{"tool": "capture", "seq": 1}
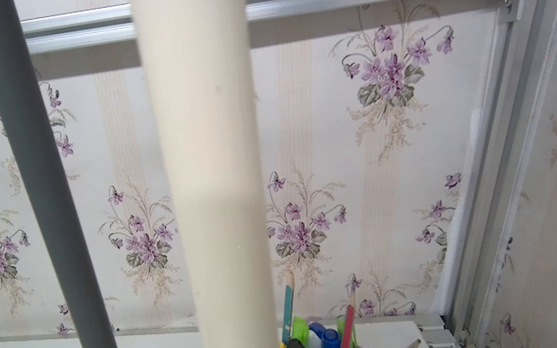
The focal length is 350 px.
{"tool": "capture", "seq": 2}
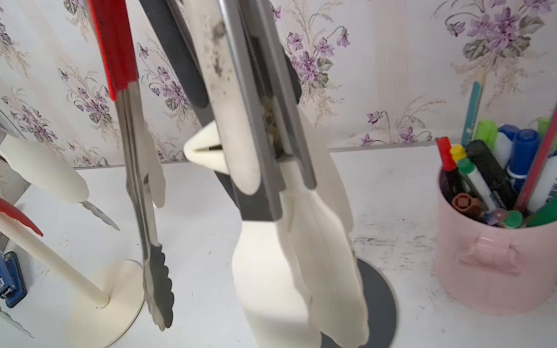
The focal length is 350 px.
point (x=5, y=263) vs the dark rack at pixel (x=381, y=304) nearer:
the dark rack at pixel (x=381, y=304)
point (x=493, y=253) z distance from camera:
28.7 centimetres
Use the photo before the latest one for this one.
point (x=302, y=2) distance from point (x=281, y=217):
24.7 centimetres
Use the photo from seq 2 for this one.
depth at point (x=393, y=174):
49.5 centimetres
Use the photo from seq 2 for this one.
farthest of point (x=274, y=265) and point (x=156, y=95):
point (x=156, y=95)
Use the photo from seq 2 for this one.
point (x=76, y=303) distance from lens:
48.0 centimetres
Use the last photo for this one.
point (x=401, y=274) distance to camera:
39.0 centimetres
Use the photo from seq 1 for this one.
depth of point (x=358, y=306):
54.8 centimetres
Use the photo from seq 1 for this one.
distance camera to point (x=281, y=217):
49.8 centimetres
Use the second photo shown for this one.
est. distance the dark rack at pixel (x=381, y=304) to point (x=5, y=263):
65.7 centimetres
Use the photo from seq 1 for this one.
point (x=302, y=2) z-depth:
39.4 centimetres
